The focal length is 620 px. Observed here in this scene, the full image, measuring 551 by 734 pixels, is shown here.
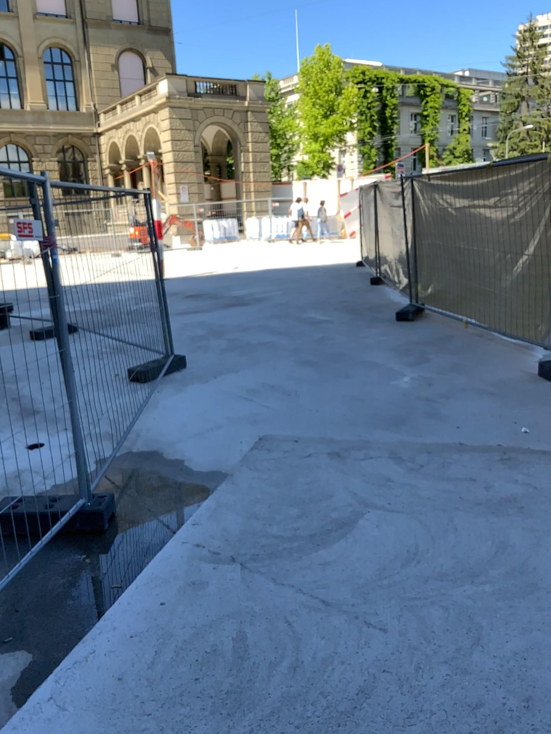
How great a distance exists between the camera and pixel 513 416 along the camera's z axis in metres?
4.76

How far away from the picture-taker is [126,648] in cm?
231

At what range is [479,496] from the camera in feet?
11.4

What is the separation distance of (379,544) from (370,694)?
1033 mm

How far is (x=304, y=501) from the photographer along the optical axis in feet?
11.6

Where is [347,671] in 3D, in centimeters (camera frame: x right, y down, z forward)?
(24, 105, 212)

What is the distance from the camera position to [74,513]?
11.6 feet

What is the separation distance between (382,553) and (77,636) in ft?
4.60

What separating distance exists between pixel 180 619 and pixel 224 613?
0.56 ft

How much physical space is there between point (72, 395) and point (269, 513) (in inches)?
50.2

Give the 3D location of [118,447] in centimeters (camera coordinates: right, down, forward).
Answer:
(-120, 62, 468)

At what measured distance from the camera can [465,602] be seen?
2498 millimetres

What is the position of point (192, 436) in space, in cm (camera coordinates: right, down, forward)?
(-66, 55, 483)

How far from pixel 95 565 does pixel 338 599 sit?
134cm

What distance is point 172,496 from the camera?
3945mm

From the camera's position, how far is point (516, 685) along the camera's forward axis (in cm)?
202

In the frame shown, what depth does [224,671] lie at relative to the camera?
2.14 m
